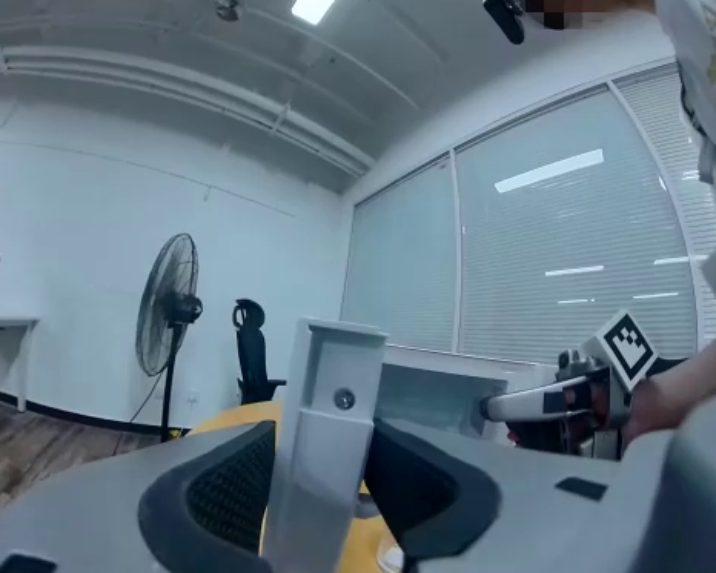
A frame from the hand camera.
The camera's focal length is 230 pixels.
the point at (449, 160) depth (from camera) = 59.0 in
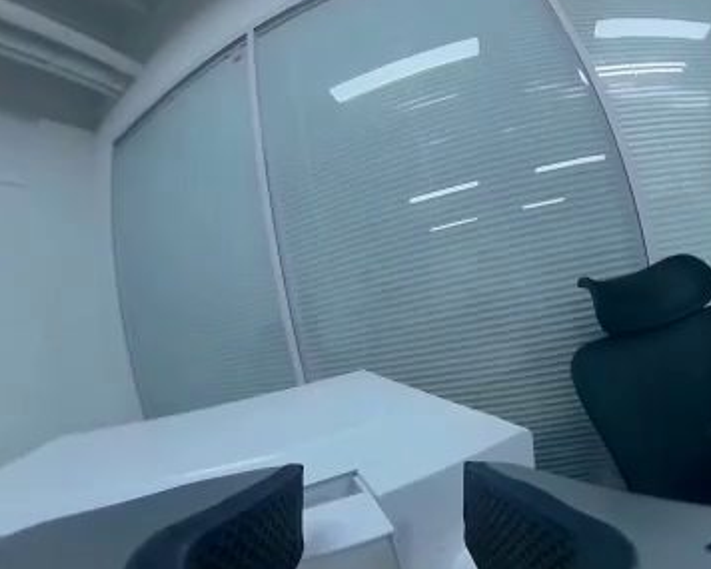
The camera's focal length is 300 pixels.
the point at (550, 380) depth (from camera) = 26.5 in
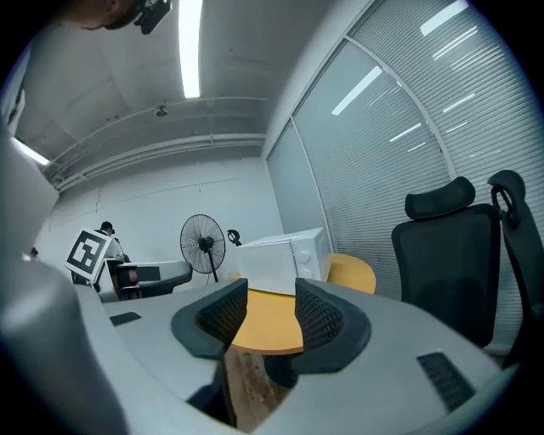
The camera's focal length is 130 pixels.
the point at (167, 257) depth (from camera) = 70.5 in
